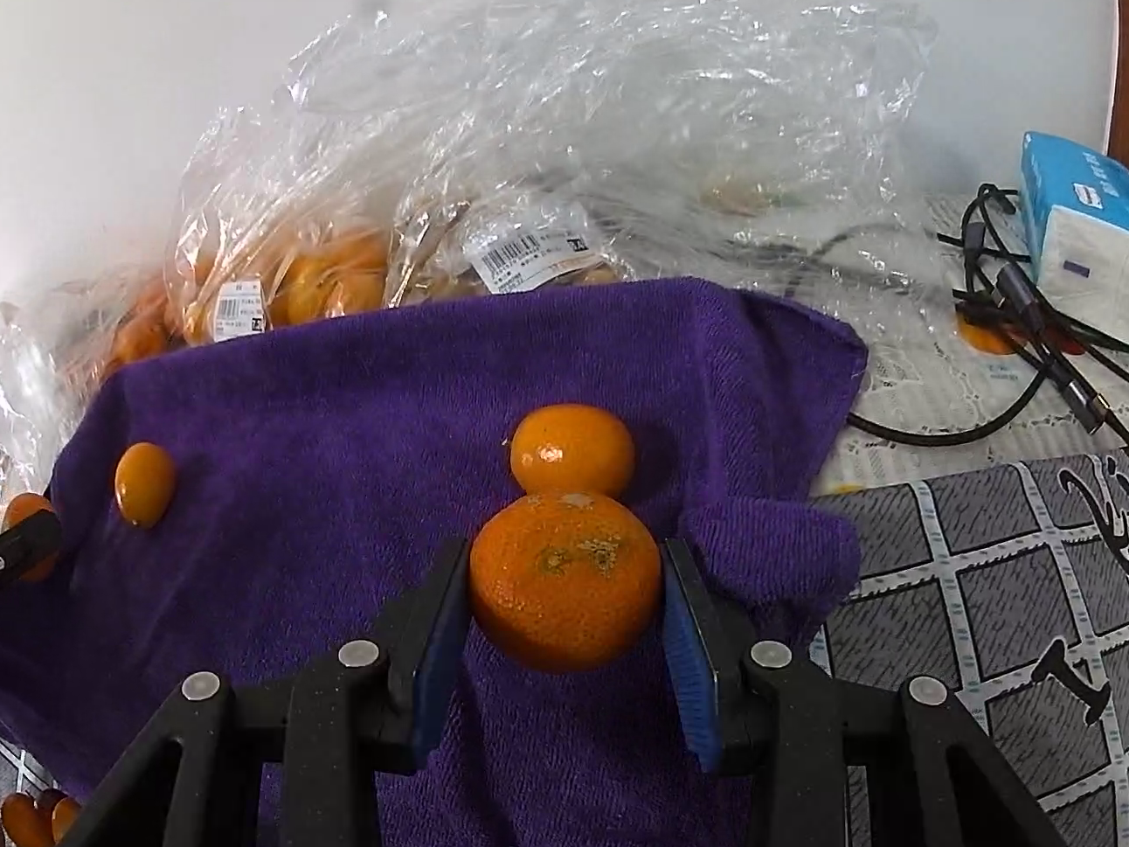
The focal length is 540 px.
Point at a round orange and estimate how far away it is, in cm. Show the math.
Pixel: (565, 571)
Opposite edges: (469, 582), (661, 582)
Size in the image = 661 - 469 = 192 px
Physical size ≈ 3.7 cm
Distance from the camera = focal length × physical size / size in the image = 540 × 3.7 / 192 = 10.4 cm
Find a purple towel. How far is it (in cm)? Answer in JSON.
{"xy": [561, 820], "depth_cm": 10.2}
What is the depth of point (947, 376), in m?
0.169
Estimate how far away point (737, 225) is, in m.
0.229
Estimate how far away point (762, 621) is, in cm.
9.8
